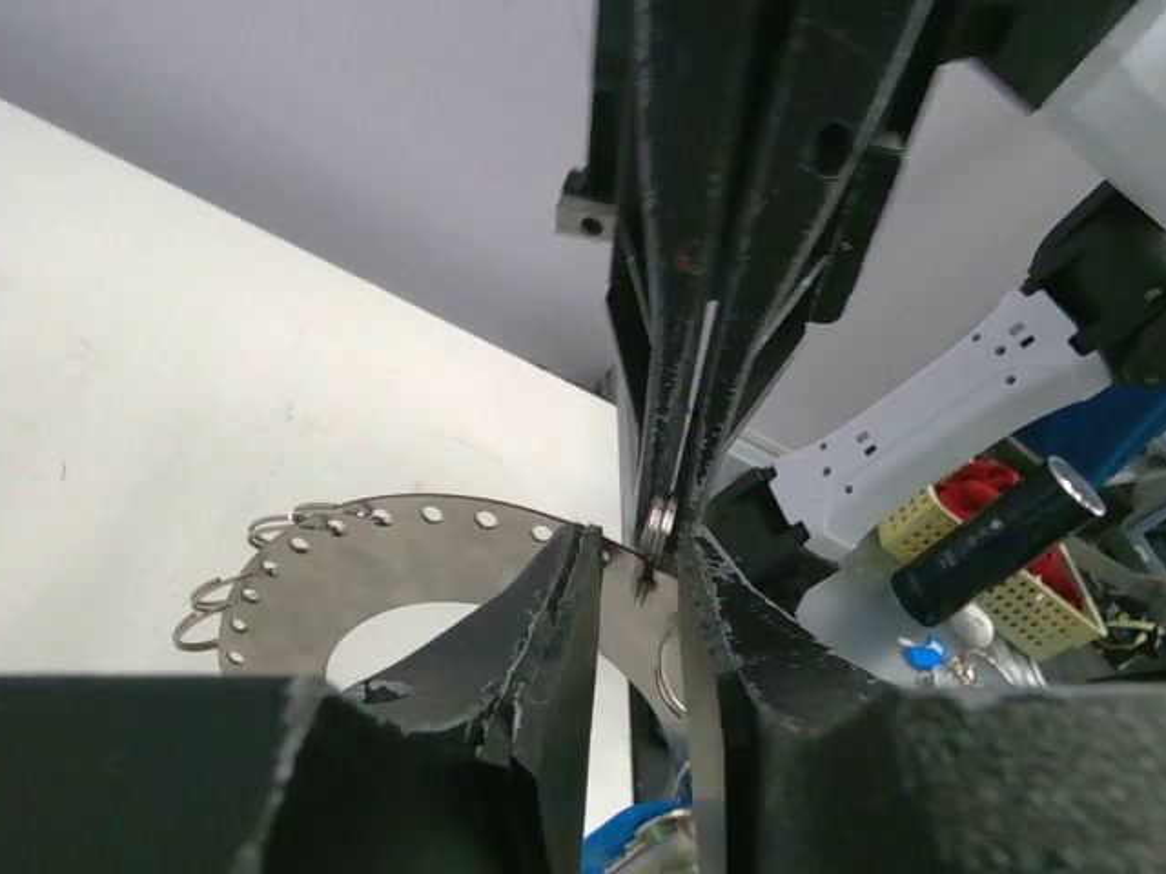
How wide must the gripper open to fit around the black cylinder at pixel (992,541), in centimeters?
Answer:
I'd estimate 6.6 centimeters.
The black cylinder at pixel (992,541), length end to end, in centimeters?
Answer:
20.9 centimeters end to end.
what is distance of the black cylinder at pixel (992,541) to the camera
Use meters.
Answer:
Close to 0.763 meters.
